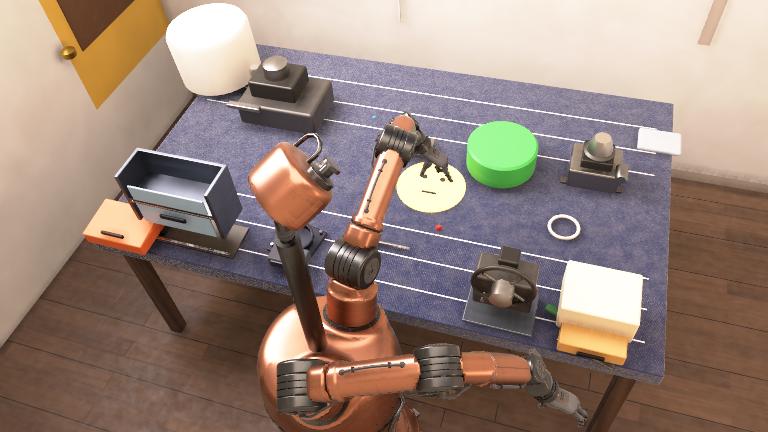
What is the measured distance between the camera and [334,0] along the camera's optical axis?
10.338 ft

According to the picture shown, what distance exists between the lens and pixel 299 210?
1.116 metres

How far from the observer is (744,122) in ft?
9.741

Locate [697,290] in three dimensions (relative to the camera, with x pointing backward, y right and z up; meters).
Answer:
(-2.868, 1.438, -0.342)

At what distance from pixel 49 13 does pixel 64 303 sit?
134.8 cm

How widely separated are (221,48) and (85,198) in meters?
1.237

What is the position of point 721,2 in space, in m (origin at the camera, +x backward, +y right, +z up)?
(-2.577, 1.391, 0.880)

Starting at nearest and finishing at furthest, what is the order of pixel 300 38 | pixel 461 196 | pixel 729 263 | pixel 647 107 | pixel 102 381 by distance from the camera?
1. pixel 461 196
2. pixel 647 107
3. pixel 102 381
4. pixel 729 263
5. pixel 300 38

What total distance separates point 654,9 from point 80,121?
2727mm

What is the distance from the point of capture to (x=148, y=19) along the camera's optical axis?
3.433m

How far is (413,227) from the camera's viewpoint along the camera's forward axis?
2241 mm

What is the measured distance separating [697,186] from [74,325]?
318.2cm

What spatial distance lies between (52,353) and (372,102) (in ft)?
6.060

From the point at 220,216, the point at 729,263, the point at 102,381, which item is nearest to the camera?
the point at 220,216

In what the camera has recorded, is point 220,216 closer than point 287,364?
No

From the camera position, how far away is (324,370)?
1315 millimetres

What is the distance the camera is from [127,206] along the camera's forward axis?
2.265 metres

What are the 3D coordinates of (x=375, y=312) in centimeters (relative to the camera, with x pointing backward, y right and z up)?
(-164.5, -2.2, -25.4)

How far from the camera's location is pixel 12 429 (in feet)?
8.633

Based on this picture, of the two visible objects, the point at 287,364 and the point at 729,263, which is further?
the point at 729,263

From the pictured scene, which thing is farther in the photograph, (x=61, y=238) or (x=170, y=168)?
(x=61, y=238)

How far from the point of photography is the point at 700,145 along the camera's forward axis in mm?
3141

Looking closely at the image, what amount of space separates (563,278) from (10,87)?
238.4 cm
